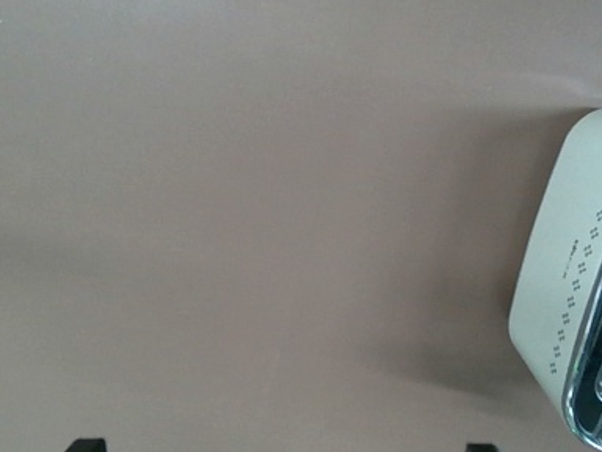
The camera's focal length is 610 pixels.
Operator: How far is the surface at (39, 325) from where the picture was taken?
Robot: 62.2 cm
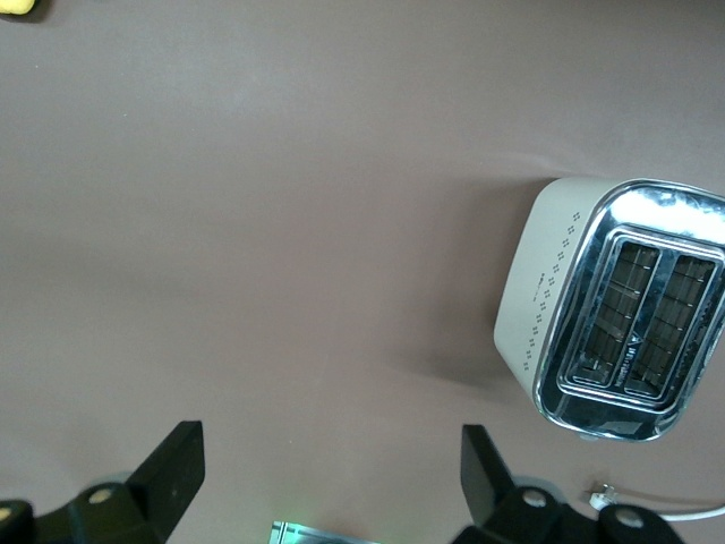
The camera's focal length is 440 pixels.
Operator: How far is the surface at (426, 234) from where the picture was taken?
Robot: 56.7 cm
